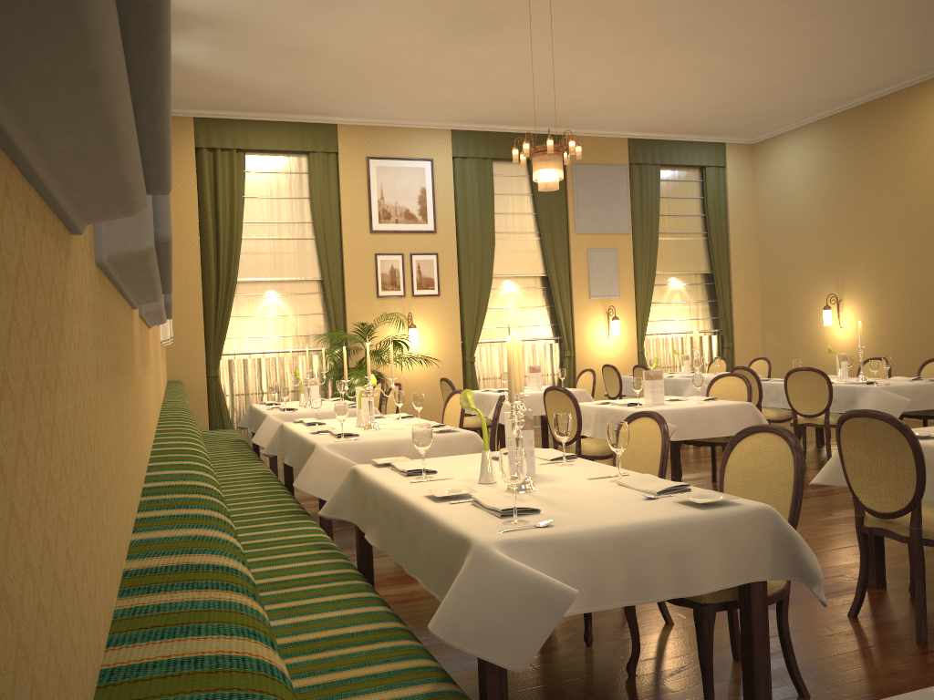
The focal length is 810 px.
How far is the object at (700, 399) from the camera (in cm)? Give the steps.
Endpoints: (683, 400), (717, 399)
Real size ≈ 28.6 cm
Size in pixels = √((717 − 683)² + (400 − 399)²) = 34 px
Depth = focal length × real size ÷ size in pixels = 810 × 28.6 ÷ 34 = 681.4 cm
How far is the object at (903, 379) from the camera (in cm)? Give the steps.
Endpoints: (888, 378), (922, 378)
Real size ≈ 33.7 cm
Size in pixels = 922 − 888 = 34 px
Depth = focal length × real size ÷ size in pixels = 810 × 33.7 ÷ 34 = 802.9 cm
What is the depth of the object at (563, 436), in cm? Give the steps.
Endpoints: (562, 412), (566, 465)
Real size ≈ 23.5 cm
Size in pixels = √((566 − 562)² + (465 − 412)²) = 53 px
Depth = focal length × real size ÷ size in pixels = 810 × 23.5 ÷ 53 = 359.2 cm
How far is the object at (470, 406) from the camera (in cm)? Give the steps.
Endpoints: (467, 389), (489, 483)
Real size ≈ 39.3 cm
Size in pixels = √((489 − 467)² + (483 − 389)²) = 97 px
Depth = focal length × real size ÷ size in pixels = 810 × 39.3 ÷ 97 = 328.2 cm
